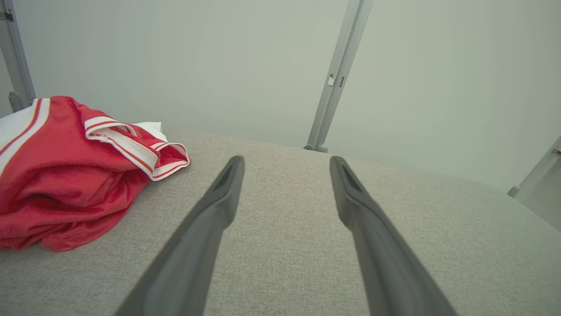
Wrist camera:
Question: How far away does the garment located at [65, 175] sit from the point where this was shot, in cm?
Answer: 18.1 cm

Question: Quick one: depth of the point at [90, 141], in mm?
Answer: 200 mm

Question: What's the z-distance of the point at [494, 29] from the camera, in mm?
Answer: 652 mm

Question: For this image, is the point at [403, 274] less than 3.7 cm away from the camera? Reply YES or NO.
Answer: NO

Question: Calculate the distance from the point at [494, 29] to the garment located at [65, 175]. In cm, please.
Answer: 107.6 cm

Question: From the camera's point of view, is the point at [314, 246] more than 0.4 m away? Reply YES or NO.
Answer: NO

